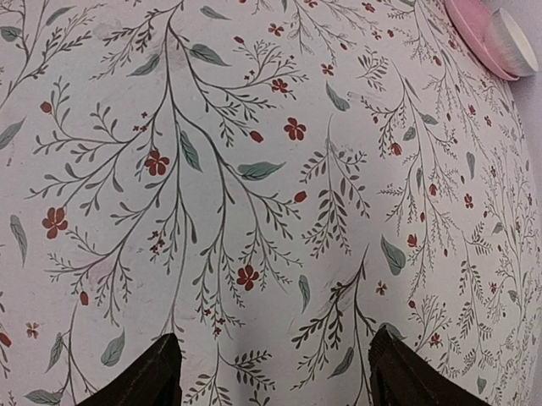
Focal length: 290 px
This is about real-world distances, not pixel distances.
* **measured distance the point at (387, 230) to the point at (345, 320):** 7.5 cm
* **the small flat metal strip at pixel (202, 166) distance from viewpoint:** not in this picture
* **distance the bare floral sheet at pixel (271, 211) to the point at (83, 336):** 14.1 cm
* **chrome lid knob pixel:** no chrome lid knob in view
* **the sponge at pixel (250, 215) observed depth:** not in this picture
